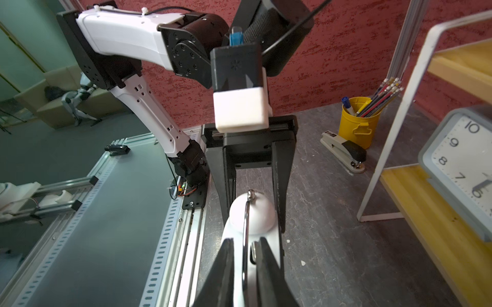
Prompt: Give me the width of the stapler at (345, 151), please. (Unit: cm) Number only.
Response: 6.2

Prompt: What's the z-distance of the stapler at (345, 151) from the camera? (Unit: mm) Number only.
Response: 480

